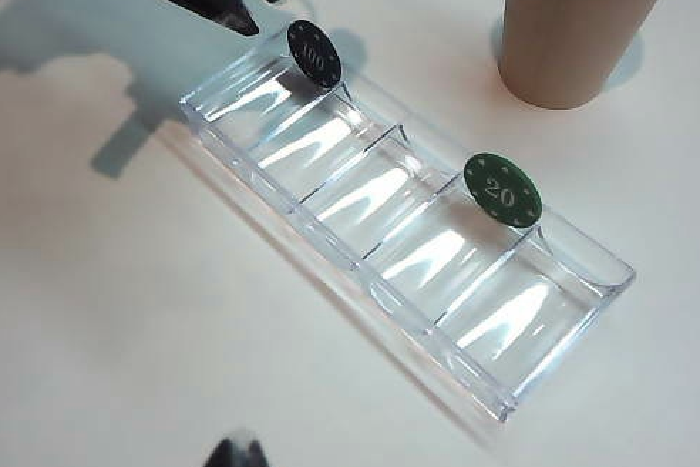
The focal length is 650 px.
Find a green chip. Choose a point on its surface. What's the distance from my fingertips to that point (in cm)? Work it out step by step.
Where the fingertips would meet: at (239, 442), depth: about 9.6 cm
Green chip: at (498, 184), depth: about 27.8 cm
Ahead = object depth - fingertip depth = 27.8 - 9.6 = 18.2 cm
Right of the fingertips: about 9.4 cm
Down from the fingertips: about -4.0 cm
Straight-line distance = sqrt(ahead^2 + right^2 + down^2) = sqrt(18.2^2 + 9.4^2 + (-4.0)^2) = 20.9 cm
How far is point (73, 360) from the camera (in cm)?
27.8
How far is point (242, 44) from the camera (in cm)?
37.4
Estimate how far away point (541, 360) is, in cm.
26.2
